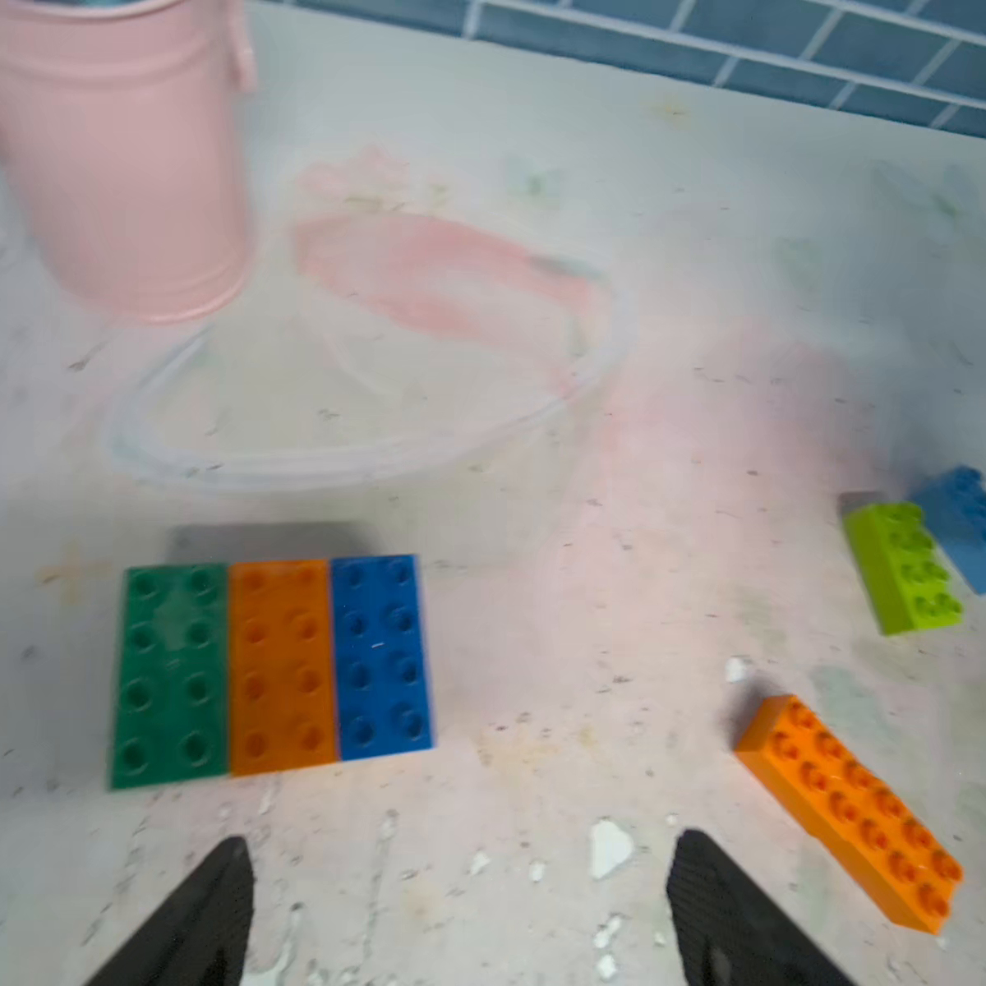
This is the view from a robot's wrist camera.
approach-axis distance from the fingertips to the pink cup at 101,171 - 16.4 cm
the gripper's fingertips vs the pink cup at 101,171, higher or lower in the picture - Lower
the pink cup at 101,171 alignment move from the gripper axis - Left 12.7 cm; up 10.5 cm
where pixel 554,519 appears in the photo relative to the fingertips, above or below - Above
